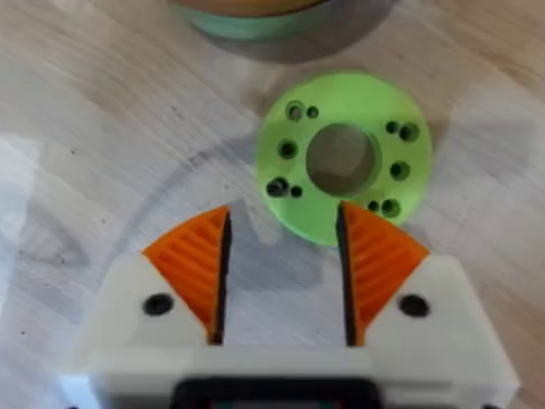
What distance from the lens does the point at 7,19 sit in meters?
0.23

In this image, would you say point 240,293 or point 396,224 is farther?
point 240,293

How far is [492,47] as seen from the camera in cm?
22.0

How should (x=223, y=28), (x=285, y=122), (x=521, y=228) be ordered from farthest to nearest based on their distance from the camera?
(x=521, y=228)
(x=285, y=122)
(x=223, y=28)

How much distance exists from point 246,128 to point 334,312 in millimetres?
116

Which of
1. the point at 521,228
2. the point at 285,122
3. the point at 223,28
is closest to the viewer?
the point at 223,28

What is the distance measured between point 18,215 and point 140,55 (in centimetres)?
11.5

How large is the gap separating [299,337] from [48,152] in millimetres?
177

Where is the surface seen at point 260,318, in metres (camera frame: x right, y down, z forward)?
(-0.007, 0.066, 0.241)

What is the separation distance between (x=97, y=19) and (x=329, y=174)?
0.498ft

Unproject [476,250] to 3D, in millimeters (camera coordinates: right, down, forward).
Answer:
(114, 26, 233)

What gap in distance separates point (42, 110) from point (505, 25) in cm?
25.6

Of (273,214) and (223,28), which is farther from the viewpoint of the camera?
(273,214)

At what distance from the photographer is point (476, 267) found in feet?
0.77

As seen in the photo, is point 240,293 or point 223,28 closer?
point 223,28

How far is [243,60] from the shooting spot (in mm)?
225

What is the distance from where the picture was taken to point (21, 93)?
23.0cm

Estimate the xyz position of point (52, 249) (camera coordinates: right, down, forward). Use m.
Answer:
(-0.126, 0.026, 0.239)

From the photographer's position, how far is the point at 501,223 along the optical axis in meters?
0.23

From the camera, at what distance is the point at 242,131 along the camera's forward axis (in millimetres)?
229

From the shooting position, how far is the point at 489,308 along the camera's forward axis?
0.24 m

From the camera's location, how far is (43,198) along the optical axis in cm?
23.6

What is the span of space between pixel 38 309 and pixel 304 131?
185 mm
